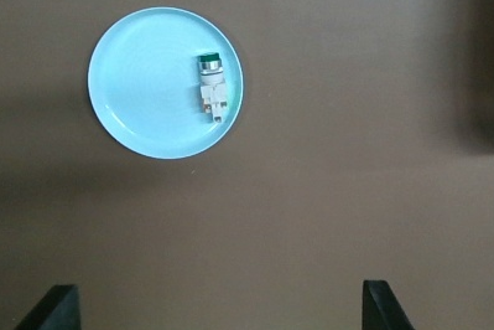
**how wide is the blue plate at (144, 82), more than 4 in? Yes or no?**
Yes.

